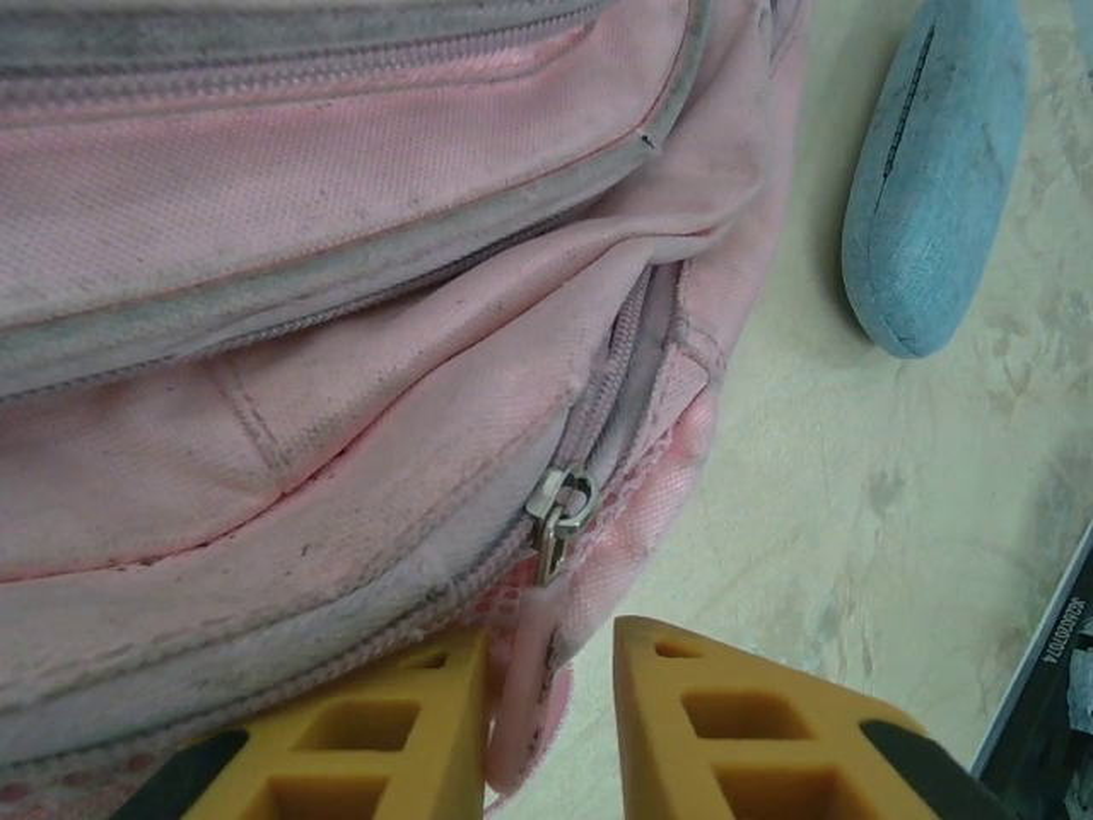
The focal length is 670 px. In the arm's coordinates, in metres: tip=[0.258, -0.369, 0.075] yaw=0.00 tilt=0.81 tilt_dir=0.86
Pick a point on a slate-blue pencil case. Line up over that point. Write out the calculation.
Slate-blue pencil case: at (938, 171)
Going straight down, the gripper lands at: (554, 658)
Error right in the picture ≈ 0.165 m
Error up in the picture ≈ 0.126 m
Picture right, in the arm's axes = (cos(yaw), sin(yaw)) = (cos(0.00), sin(0.00)) = (1.000, 0.000)
Picture up, in the arm's axes = (-sin(yaw), cos(yaw)) = (0.000, 1.000)
Move = error right × picture right + error up × picture up = 0.165 × (1.000, 0.000) + 0.126 × (0.000, 1.000) = (0.165, 0.126) m
New position = tip + move = (0.258, -0.369) + (0.165, 0.126) = (0.423, -0.243) m
Length of the move = √(0.165² + 0.126²) = 0.208 m
Lined up before moving (within 0.02 m)? 0.208 ≥ 0.02, so no
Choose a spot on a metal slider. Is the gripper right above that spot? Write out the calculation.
Metal slider: at (555, 509)
Going straight down, the gripper lands at: (554, 658)
Error right in the picture ≈ -0.008 m
Error up in the picture ≈ 0.021 m
Picture right, in the arm's axes = (cos(yaw), sin(yaw)) = (cos(0.00), sin(0.00)) = (1.000, 0.000)
Picture up, in the arm's axes = (-sin(yaw), cos(yaw)) = (0.000, 1.000)
Move = error right × picture right + error up × picture up = -0.008 × (1.000, 0.000) + 0.021 × (0.000, 1.000) = (-0.008, 0.021) m
New position = tip + move = (0.258, -0.369) + (-0.008, 0.021) = (0.250, -0.348) m
Length of the move = √((-0.008)² + 0.021²) = 0.022 m
Lined up (within 0.02 m)? 0.022 ≥ 0.02, so no
